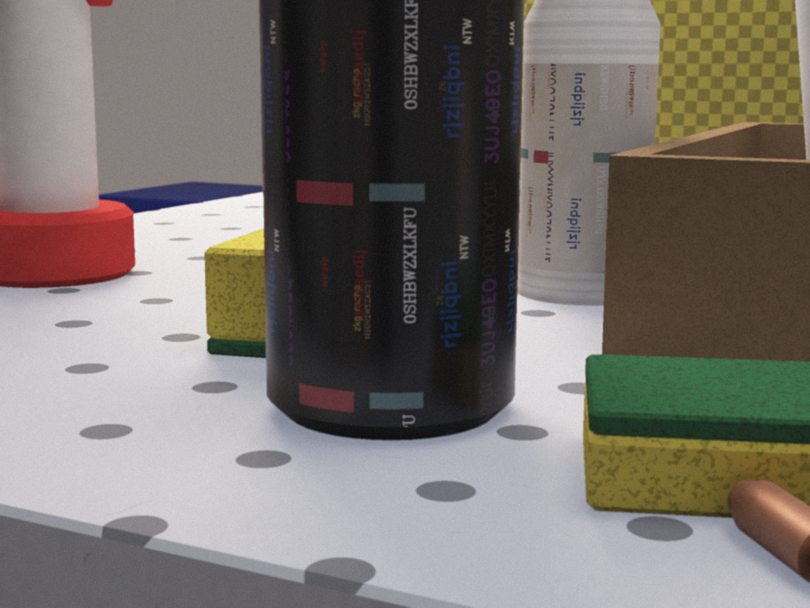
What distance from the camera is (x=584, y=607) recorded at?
238 mm

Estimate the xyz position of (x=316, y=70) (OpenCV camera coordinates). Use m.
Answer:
(-0.024, -0.064, 0.322)

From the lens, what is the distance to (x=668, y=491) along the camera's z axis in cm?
28.4

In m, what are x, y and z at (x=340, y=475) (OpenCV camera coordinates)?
(-0.017, 0.045, 0.314)

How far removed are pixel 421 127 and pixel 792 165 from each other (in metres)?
0.153

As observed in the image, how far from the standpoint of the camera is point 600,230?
53.1 centimetres

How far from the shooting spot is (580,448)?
33.7cm

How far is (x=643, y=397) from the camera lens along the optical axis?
11.64 inches

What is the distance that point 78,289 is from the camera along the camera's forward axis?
1.875 feet

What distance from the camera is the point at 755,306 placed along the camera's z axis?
16.44 inches

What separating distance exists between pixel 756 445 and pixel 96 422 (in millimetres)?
194

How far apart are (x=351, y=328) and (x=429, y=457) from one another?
0.042 m

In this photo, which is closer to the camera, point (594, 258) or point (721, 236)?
point (721, 236)

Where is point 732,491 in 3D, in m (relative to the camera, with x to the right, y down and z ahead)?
(0.077, 0.044, 0.276)

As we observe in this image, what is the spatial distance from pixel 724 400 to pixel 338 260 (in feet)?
0.361

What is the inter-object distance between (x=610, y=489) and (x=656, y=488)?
1.1 centimetres

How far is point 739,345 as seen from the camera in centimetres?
42.2

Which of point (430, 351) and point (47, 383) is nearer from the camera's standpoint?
point (430, 351)

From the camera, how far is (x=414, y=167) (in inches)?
12.67

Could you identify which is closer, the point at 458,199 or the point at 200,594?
the point at 200,594

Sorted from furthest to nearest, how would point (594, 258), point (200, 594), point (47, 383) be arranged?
point (594, 258), point (47, 383), point (200, 594)

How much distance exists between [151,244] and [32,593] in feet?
1.458

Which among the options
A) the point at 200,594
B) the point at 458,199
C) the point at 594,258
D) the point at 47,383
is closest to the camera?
the point at 200,594
